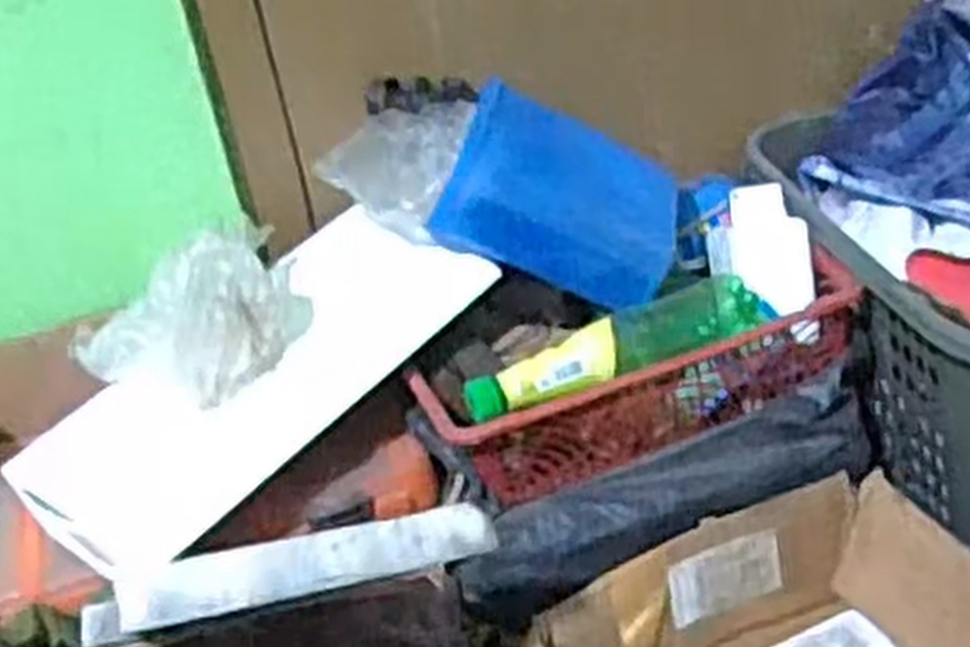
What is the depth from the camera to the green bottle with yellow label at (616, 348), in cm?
91.9
